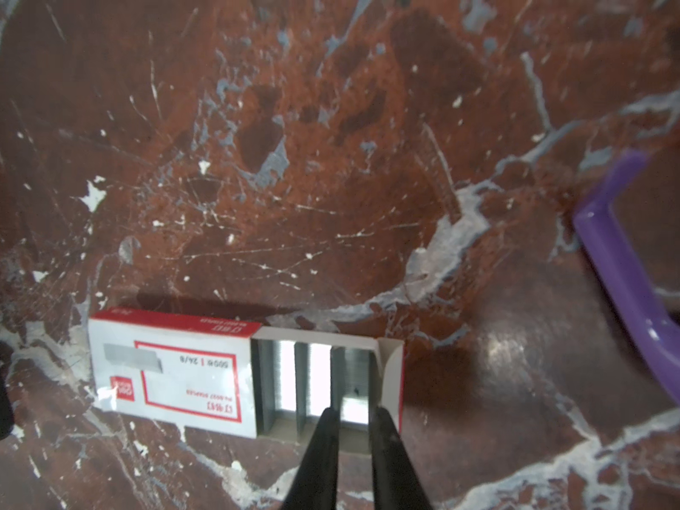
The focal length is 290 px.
The distance separating the surface at (444, 431) and the outermost strip seen at (353, 366) is roughly 4.0 cm.
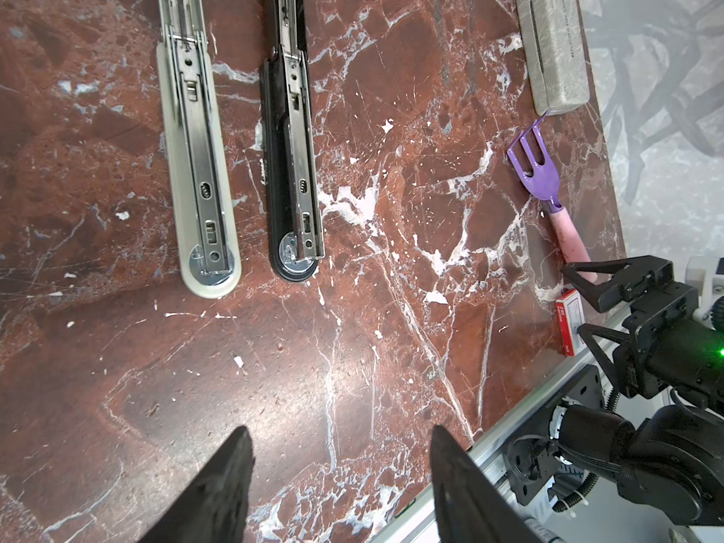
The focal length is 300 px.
The distance separating the surface at (577, 485) and the black stapler seen at (288, 155) is roughly 51.7 cm.
